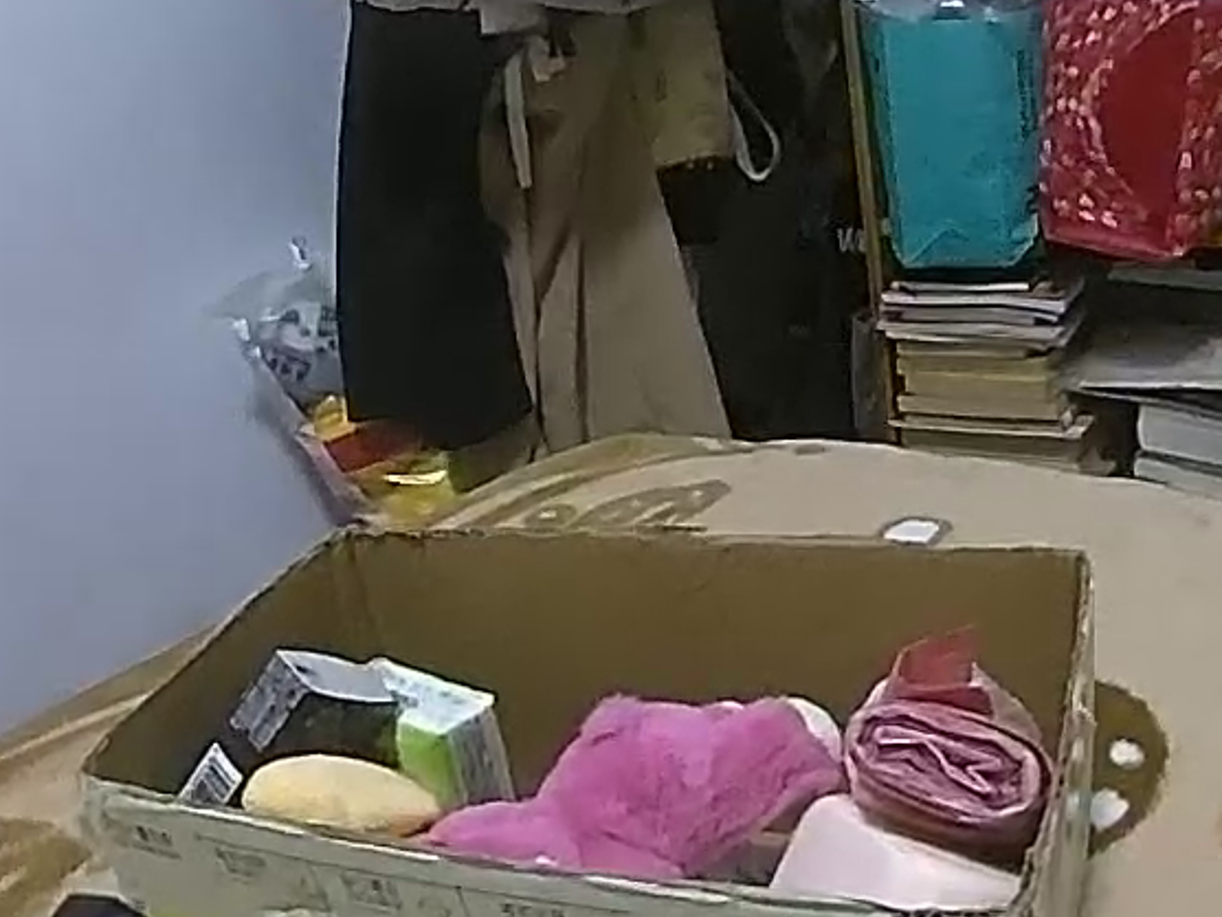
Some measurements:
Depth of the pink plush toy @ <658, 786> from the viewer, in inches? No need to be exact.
Roughly 13 in.

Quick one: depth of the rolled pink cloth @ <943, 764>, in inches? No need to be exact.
The depth is 11 in.

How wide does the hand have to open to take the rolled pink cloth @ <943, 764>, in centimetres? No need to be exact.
5 cm

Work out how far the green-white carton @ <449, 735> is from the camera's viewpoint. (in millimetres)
Roughly 374 mm from the viewpoint.

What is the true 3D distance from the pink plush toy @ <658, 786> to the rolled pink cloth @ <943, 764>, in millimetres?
roughly 71 mm

